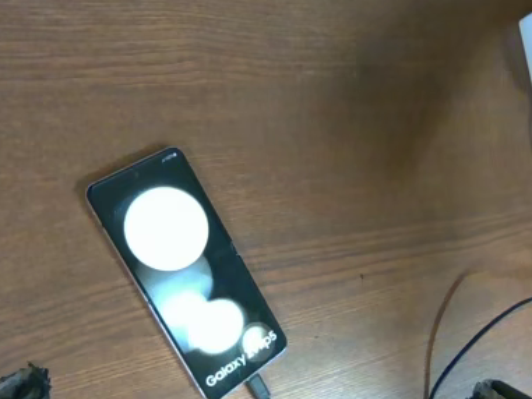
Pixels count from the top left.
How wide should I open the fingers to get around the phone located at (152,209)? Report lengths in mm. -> 70
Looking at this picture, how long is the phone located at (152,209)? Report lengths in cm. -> 16.6
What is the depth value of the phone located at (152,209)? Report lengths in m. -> 0.301
